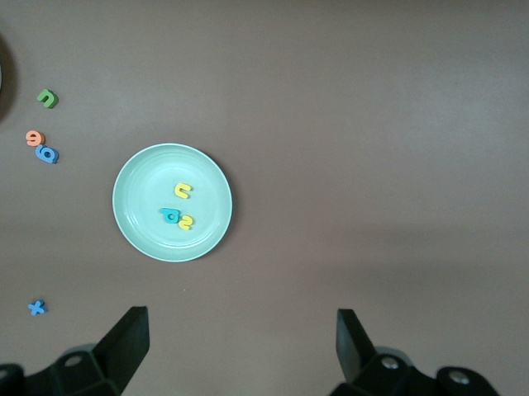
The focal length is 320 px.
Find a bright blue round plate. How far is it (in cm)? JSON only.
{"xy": [147, 181], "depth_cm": 54.1}
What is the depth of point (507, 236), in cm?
54.8
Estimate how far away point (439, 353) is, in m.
0.580
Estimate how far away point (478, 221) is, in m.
0.545
